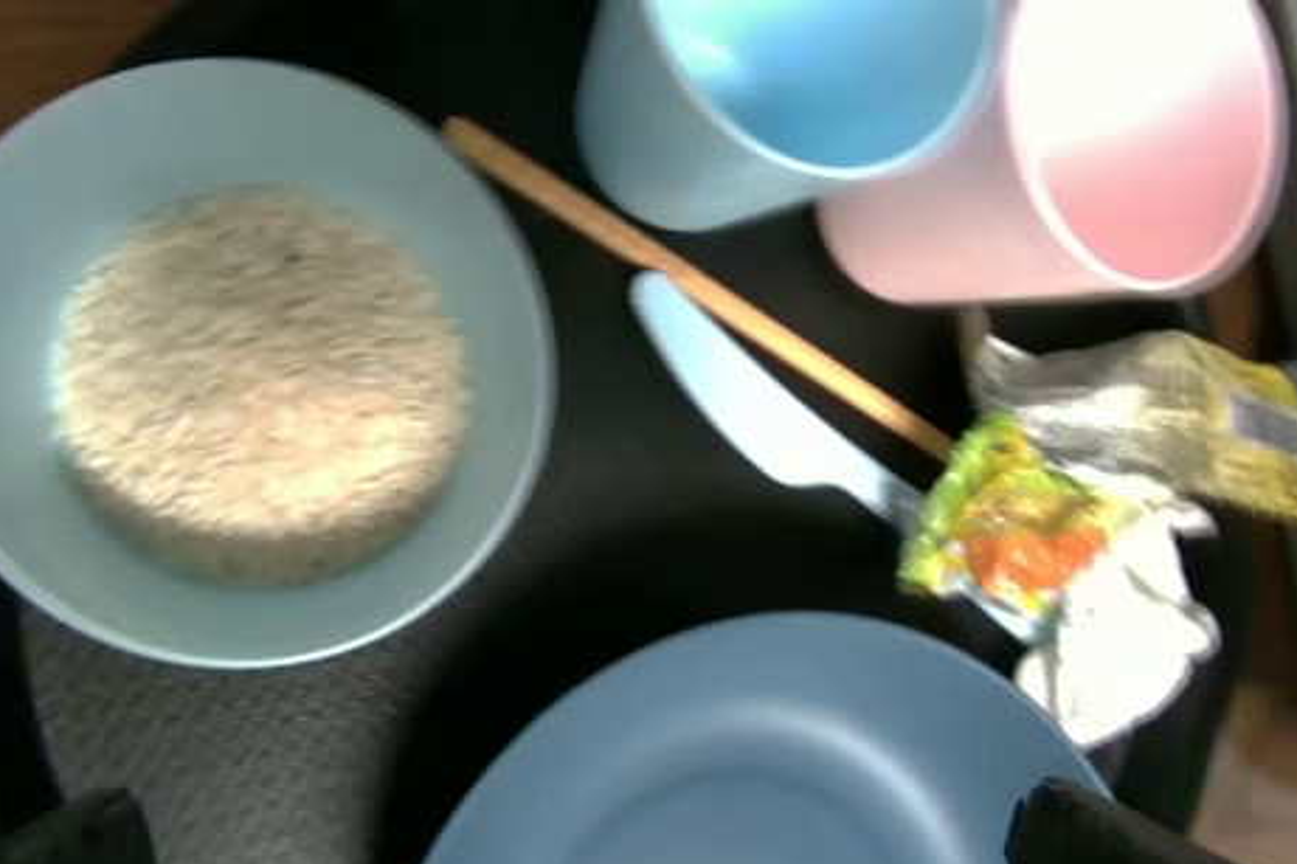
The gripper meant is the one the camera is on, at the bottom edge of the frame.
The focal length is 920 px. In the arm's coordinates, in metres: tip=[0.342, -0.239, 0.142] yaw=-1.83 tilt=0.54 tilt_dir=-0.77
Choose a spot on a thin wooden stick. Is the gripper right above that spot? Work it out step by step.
Thin wooden stick: at (873, 398)
Spot straight below the gripper: (420, 644)
Error right in the image ≈ 0.125 m
Error up in the image ≈ 0.067 m
Image right, in the arm's axes = (cos(yaw), sin(yaw)) = (cos(-1.83), sin(-1.83)) = (-0.256, -0.967)
Image up, in the arm's axes = (-sin(yaw), cos(yaw)) = (0.967, -0.256)
Move = error right × image right + error up × image up = 0.125 × (-0.256, -0.967) + 0.067 × (0.967, -0.256) = (0.033, -0.138) m
Goal = tip + move = (0.342, -0.239) + (0.033, -0.138) = (0.375, -0.377) m
Distance to move = √(0.033² + (-0.138)²) = 0.142 m
Lined up (within 0.02 m)? 0.142 ≥ 0.02, so no
